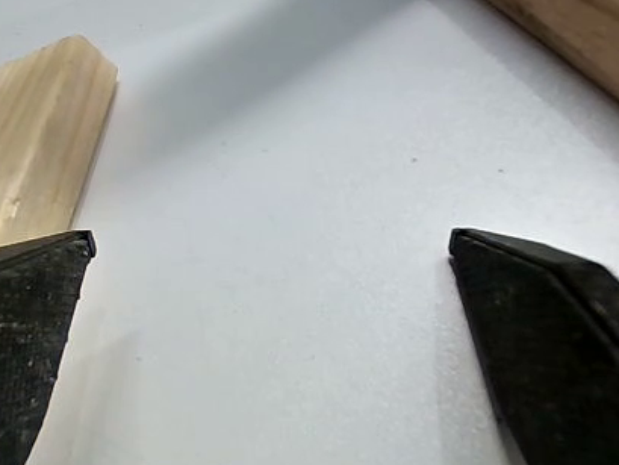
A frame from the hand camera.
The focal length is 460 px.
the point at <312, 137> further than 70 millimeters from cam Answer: Yes.
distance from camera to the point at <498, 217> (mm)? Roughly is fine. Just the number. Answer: 105
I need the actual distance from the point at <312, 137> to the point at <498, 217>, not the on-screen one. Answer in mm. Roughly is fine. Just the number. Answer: 50
